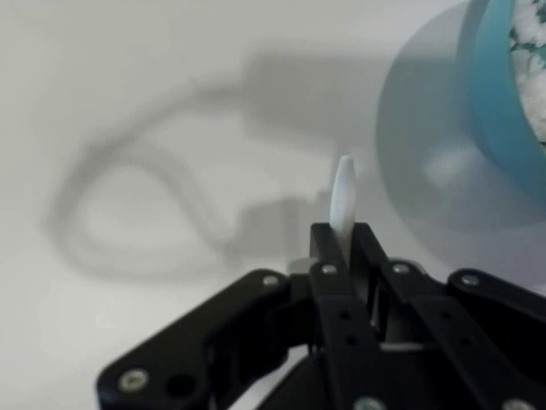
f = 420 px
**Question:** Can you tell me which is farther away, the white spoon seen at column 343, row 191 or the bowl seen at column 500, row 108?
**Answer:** The bowl.

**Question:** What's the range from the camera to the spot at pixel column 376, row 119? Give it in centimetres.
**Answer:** Roughly 24.7 centimetres.

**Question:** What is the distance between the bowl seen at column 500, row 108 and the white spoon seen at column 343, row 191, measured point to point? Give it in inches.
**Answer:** Roughly 4.0 inches.

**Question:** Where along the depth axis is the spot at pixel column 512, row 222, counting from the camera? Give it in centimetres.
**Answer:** Roughly 25.4 centimetres.

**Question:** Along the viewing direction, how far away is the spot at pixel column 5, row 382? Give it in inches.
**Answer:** Roughly 8.6 inches.

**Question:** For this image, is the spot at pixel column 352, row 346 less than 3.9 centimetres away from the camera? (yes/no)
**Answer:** No.

